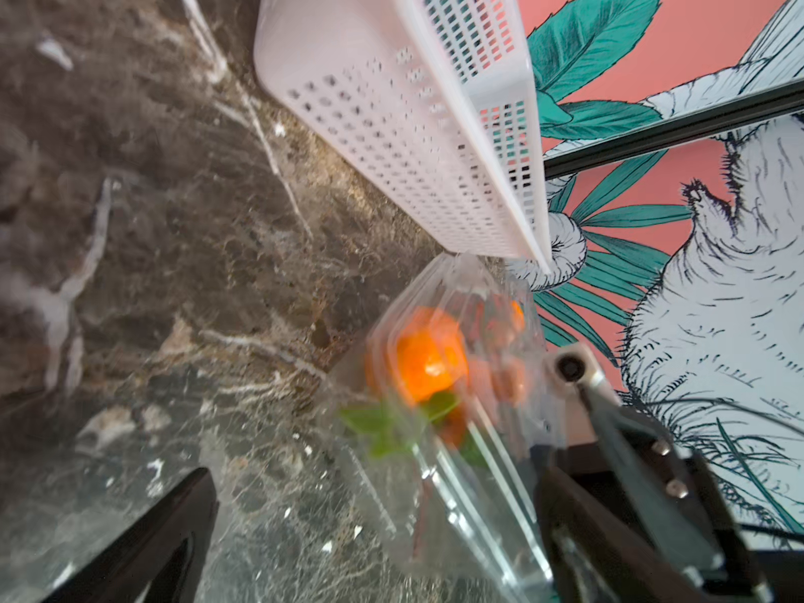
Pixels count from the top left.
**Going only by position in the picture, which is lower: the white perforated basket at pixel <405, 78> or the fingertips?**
The fingertips.

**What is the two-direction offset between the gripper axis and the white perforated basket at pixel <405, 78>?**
Right by 0.6 inches; up by 3.9 inches.

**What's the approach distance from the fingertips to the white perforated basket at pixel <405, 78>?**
4.4 inches.

